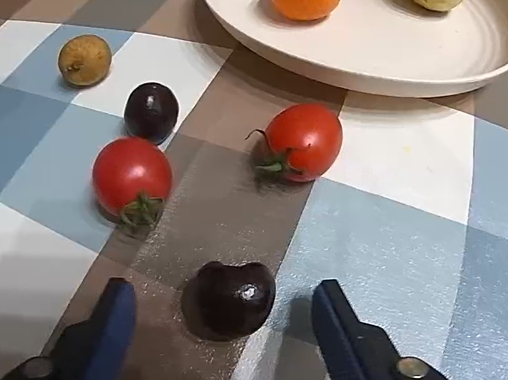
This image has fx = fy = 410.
Q: If a gradient fades the image to black at its bottom edge, which of the tomato at pixel (303,136) or the small brown fruit at pixel (83,61) would be dimmed more?
A: The tomato.
Q: If a pointer moved straight across the picture from left to right, would it pass the small brown fruit at pixel (83,61) before the tomato at pixel (303,136)?
A: Yes.
Q: Would pulling the small brown fruit at pixel (83,61) to the right bring it closer to the centre of the photo?
A: Yes.
